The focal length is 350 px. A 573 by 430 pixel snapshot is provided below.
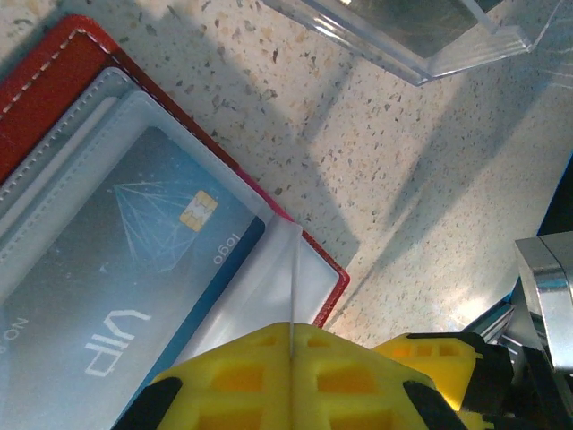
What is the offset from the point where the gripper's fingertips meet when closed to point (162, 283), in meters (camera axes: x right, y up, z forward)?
(-0.041, 0.012, 0.019)

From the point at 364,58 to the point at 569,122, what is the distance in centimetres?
41.9

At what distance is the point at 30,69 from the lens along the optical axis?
0.074 meters

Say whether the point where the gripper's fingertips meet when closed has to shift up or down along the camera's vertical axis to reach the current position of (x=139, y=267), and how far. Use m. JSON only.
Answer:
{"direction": "up", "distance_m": 0.018}

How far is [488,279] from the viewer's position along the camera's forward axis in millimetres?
423

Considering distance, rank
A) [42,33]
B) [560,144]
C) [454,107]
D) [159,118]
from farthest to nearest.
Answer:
[560,144], [454,107], [159,118], [42,33]

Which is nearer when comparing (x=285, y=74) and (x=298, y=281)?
(x=285, y=74)

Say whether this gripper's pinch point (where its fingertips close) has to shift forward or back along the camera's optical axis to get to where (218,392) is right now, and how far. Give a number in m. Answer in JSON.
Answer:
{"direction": "back", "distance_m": 0.034}

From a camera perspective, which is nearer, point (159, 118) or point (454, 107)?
point (159, 118)

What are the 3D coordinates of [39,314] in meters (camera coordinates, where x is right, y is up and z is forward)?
(-0.066, -0.027, 0.092)

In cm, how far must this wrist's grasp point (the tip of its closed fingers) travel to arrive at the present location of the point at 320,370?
2.6

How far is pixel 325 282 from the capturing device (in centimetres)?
16.7

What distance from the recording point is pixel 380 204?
0.625ft

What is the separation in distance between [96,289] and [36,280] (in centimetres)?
1.5

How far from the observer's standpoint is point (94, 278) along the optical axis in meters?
0.098

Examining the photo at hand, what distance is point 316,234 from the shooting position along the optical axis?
0.530ft

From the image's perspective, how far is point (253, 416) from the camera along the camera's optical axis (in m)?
0.054

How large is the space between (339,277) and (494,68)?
0.175m

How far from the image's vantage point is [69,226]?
9.0 centimetres

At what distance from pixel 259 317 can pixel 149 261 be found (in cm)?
5.4

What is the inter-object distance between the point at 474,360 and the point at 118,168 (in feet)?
0.573

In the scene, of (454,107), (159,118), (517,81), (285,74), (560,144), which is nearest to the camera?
(159,118)

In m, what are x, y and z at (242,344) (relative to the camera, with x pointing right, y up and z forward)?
(-0.010, -0.029, 0.077)

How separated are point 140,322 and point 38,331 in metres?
0.028

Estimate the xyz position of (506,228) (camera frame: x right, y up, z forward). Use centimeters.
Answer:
(25.0, -1.6, 39.3)

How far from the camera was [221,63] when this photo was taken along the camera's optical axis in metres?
0.102

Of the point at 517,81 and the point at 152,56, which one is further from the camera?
the point at 517,81
